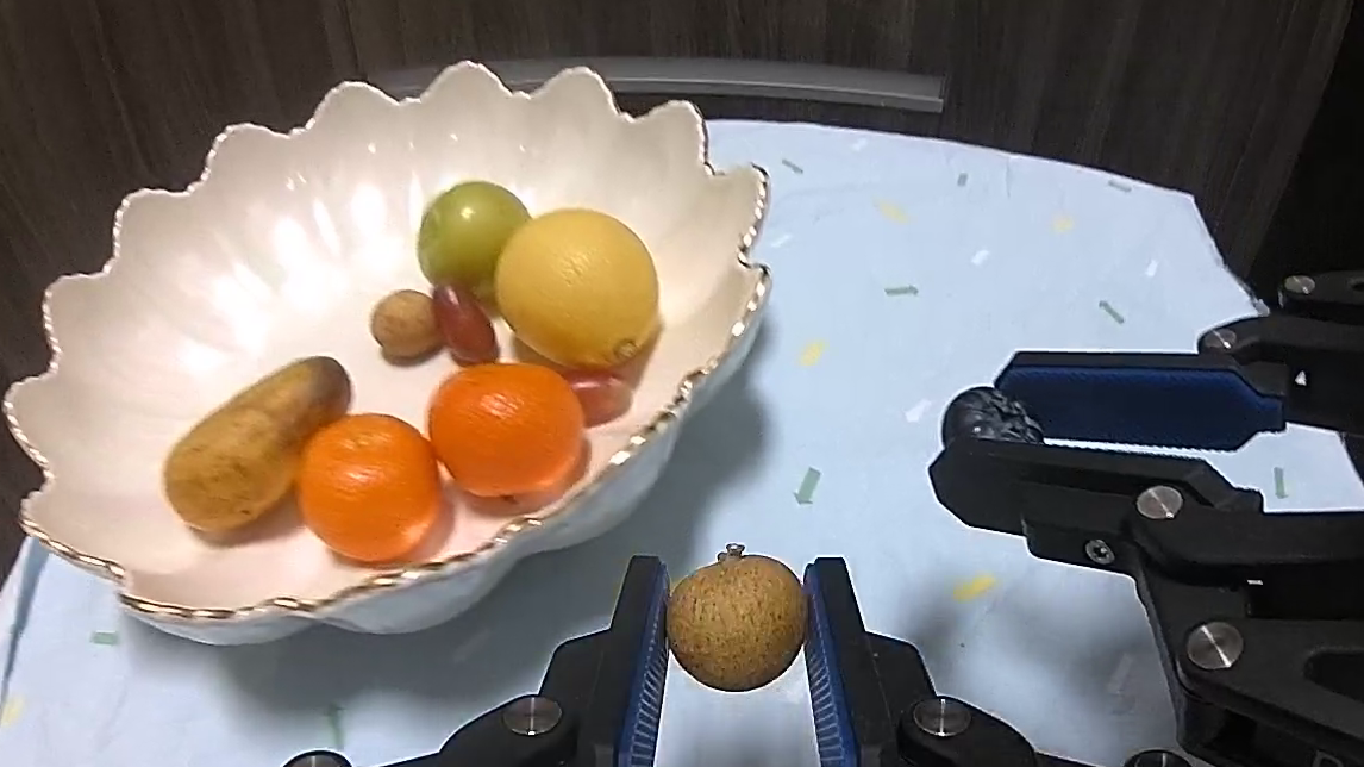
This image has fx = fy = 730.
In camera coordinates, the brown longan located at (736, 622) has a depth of 11 cm.
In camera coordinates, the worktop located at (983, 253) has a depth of 34 cm.
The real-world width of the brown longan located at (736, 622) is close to 2 cm.
